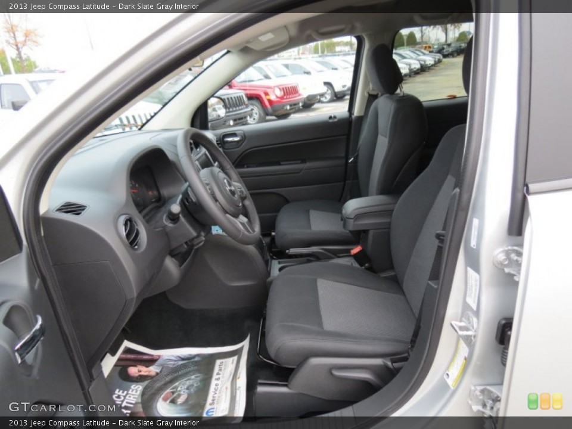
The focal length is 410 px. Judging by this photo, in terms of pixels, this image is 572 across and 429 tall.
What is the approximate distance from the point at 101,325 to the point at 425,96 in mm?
2463

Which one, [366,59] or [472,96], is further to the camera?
[366,59]

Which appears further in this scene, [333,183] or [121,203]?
[333,183]

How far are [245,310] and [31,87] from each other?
218cm

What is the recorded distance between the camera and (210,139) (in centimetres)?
170

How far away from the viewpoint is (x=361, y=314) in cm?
135

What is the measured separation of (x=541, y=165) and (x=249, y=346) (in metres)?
1.30

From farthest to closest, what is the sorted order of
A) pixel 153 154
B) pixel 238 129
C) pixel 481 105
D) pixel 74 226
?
pixel 238 129 → pixel 153 154 → pixel 74 226 → pixel 481 105

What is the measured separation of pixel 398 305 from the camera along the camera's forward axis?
1.44 meters

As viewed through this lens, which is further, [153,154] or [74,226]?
[153,154]

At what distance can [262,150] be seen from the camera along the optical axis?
2822mm

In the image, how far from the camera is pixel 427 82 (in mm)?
2754

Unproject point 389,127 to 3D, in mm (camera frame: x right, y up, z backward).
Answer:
(509, 424, -2029)

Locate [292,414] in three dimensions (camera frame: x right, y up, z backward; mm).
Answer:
(19, -621, -1283)

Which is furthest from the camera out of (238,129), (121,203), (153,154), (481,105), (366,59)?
(238,129)

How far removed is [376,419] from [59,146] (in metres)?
0.95

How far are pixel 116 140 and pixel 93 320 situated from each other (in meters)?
0.83

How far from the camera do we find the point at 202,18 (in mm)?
800

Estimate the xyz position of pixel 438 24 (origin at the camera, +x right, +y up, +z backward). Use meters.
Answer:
(0.90, 1.13, -2.46)

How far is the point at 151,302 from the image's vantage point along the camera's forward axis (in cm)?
182

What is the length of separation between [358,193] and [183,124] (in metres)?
1.19

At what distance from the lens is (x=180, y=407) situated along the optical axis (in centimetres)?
138

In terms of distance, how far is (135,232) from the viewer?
4.04 ft
